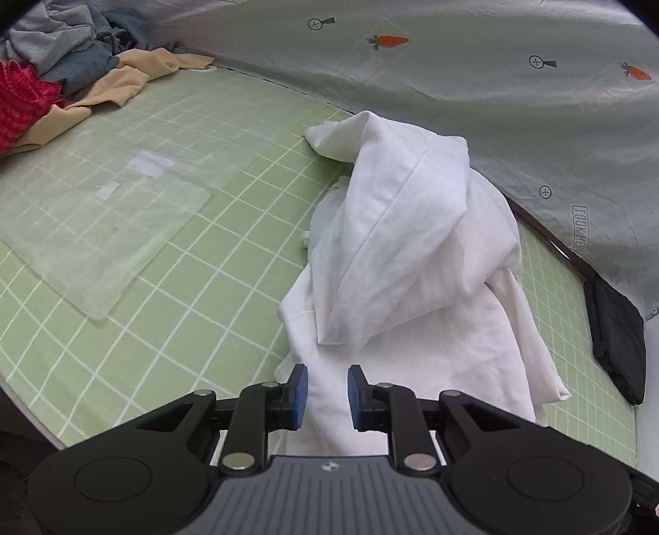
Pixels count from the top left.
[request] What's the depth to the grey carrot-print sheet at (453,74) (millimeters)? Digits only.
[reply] 426
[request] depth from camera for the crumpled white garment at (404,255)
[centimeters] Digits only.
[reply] 18.7
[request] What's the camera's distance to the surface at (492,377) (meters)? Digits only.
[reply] 0.224
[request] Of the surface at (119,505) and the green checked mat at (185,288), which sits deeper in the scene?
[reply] green checked mat at (185,288)
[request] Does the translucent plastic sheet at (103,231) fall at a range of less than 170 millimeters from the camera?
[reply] No.
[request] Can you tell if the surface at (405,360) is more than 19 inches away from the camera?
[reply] No.
